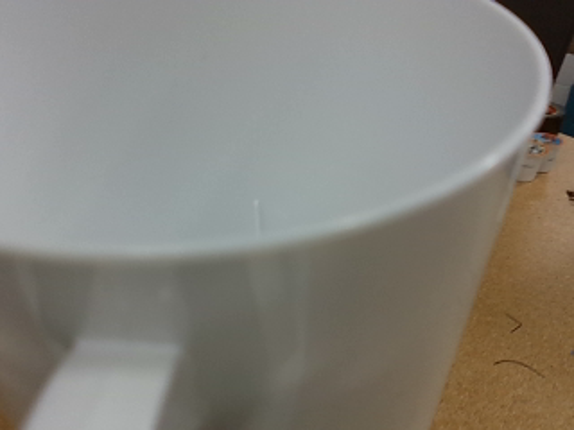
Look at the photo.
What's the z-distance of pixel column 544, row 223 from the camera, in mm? 620 mm.
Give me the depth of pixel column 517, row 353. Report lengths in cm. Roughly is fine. 45 cm.
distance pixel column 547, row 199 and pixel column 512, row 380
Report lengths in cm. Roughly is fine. 32 cm.
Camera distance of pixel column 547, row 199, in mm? 666 mm.
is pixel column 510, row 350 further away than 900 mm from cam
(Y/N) N.
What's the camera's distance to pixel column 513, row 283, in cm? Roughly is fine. 52 cm.
